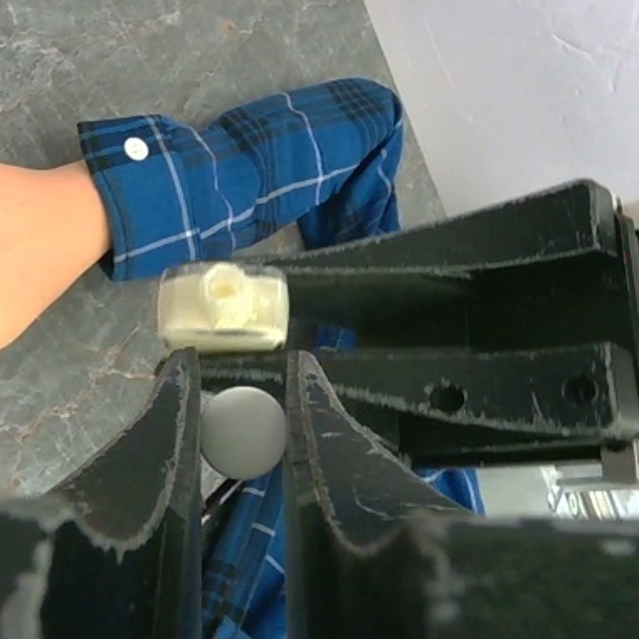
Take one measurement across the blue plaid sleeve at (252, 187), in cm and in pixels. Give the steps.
Physical size ≈ 8.5 cm
Opposite edges: (239, 109), (261, 240)
Apparent size = √((261 − 239)² + (240 − 109)²) = 133 px
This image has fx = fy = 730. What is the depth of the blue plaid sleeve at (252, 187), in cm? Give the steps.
Distance = focal length × physical size ÷ apparent size = 730 × 8.5 ÷ 133 = 46.7 cm
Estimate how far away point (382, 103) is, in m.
0.56
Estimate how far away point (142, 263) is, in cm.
36.4
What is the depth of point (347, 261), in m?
0.20
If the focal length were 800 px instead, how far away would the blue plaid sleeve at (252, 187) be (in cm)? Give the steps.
Distance = focal length × physical size ÷ apparent size = 800 × 8.5 ÷ 133 = 51.1 cm
